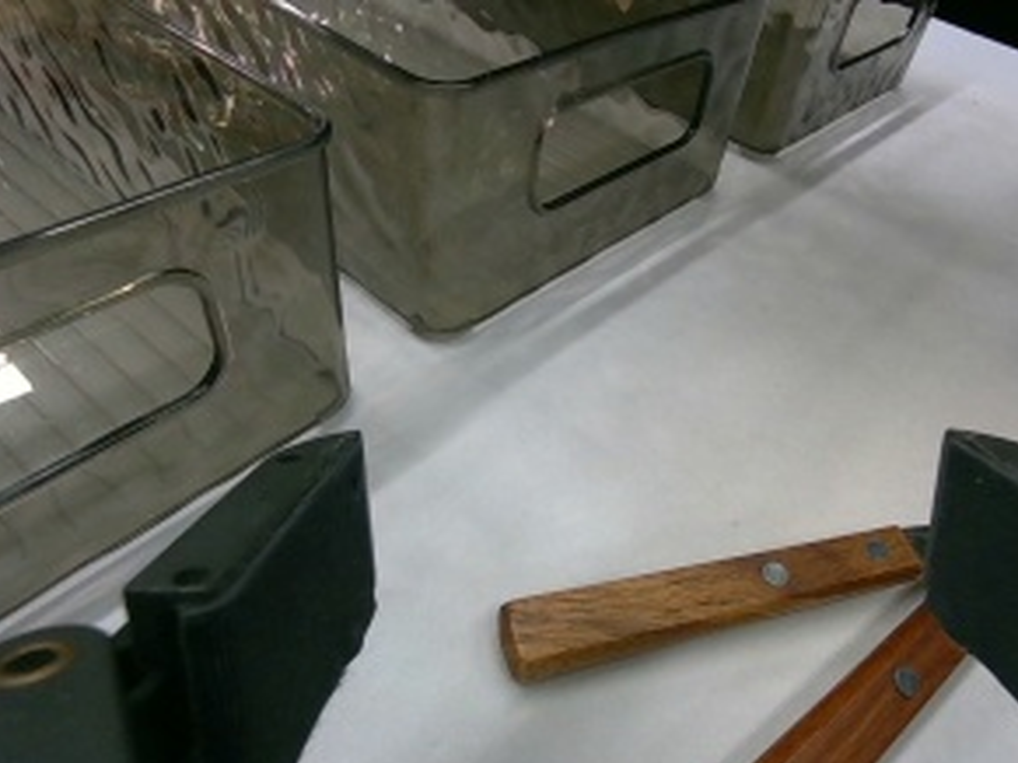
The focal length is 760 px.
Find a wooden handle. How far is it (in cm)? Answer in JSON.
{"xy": [578, 628], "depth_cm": 15.7}
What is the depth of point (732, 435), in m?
0.214
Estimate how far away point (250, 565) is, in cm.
6.6
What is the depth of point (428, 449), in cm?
19.5
